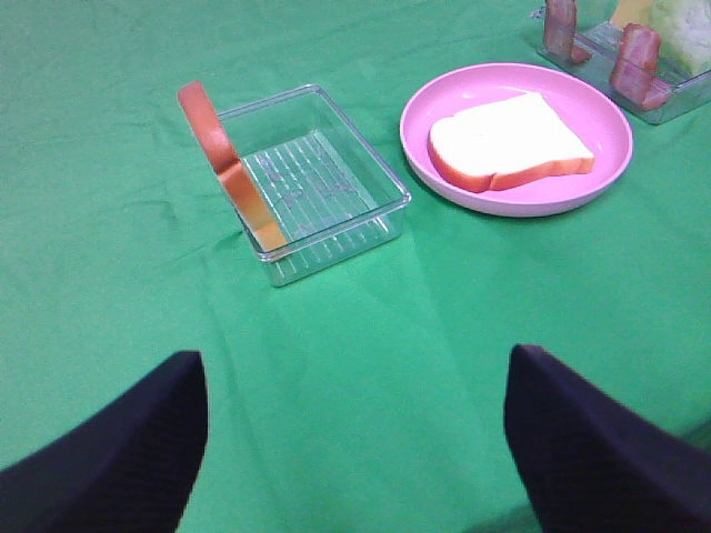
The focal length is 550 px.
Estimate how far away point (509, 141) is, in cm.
50.9
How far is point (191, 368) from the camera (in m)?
0.11
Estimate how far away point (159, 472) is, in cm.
9.4
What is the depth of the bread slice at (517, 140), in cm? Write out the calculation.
True span ~ 13.2 cm
Edge pixels: (431, 158), (570, 130)
Apparent span = sqrt((570 - 431)**2 + (158 - 130)**2) = 142 px
Distance from the camera = focal length * true span / apparent span = 550 * 13.2 / 142 = 51.1 cm
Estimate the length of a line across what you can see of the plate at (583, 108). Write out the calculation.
True span ~ 20.7 cm
Edge pixels: (401, 139), (632, 139)
Apparent span = 632 - 401 = 231 px
